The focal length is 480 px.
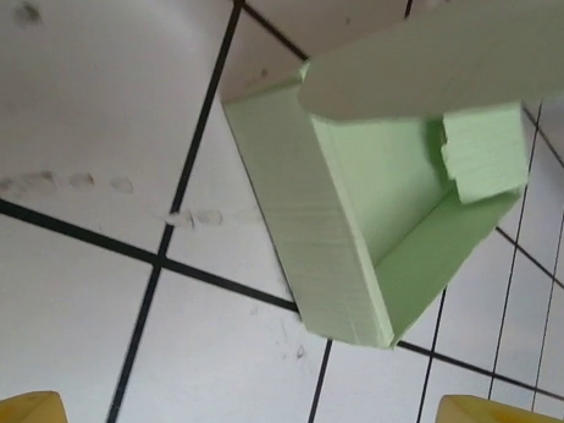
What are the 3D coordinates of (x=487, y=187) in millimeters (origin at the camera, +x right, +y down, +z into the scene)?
(110, -12, 268)

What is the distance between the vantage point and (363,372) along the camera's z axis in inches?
9.45

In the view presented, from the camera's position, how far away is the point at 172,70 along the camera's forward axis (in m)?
0.161

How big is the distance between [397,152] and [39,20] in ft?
0.585

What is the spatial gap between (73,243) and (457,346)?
0.260 meters

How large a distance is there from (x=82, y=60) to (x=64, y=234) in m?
0.051

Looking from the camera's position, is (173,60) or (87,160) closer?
(87,160)

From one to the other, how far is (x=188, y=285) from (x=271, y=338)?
48mm

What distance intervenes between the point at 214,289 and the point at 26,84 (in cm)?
8.9

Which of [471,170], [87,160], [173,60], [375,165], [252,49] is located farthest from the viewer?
[471,170]

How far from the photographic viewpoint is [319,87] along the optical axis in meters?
0.138

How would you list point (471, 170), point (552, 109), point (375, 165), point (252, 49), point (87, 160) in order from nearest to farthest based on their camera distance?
point (87, 160) → point (252, 49) → point (375, 165) → point (471, 170) → point (552, 109)

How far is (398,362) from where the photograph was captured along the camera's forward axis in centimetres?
26.5

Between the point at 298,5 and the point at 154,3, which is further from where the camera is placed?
the point at 298,5

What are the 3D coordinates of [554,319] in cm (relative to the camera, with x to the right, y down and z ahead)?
(25.1, 10.0, 45.8)

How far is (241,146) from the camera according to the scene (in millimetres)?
179

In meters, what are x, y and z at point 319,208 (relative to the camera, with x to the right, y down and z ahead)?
(0.012, -0.001, 0.166)

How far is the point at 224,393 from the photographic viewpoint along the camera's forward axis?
0.176 metres

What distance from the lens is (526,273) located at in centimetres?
40.1

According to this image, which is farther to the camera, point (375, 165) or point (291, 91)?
point (375, 165)

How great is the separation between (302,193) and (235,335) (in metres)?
0.060

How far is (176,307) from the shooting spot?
161 millimetres

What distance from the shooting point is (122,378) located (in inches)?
5.77
